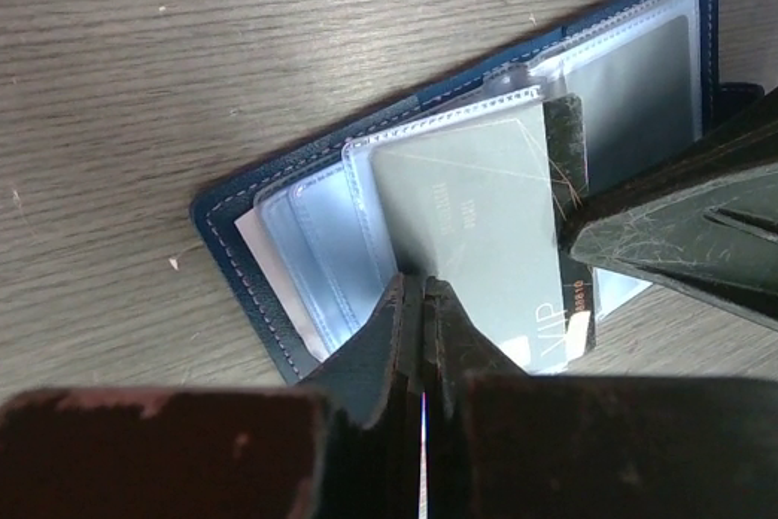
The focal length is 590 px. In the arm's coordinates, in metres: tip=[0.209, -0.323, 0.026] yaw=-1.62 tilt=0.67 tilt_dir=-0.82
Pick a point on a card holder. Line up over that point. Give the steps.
Card holder: at (221, 203)
Where the gripper would land: (398, 268)
Error right in the picture ≈ -0.043 m
Error up in the picture ≈ 0.029 m
Picture right, in the arm's axes = (cos(yaw), sin(yaw)) = (cos(-1.62), sin(-1.62)) = (-0.049, -0.999)
Picture up, in the arm's axes = (-sin(yaw), cos(yaw)) = (0.999, -0.049)
Move = error right × picture right + error up × picture up = -0.043 × (-0.049, -0.999) + 0.029 × (0.999, -0.049) = (0.031, 0.042) m
New position = tip + move = (0.209, -0.323) + (0.031, 0.042) = (0.240, -0.281) m
Length of the move = √(0.031² + 0.042²) = 0.052 m
Lined up before moving (within 0.02 m)? 0.052 ≥ 0.02, so no
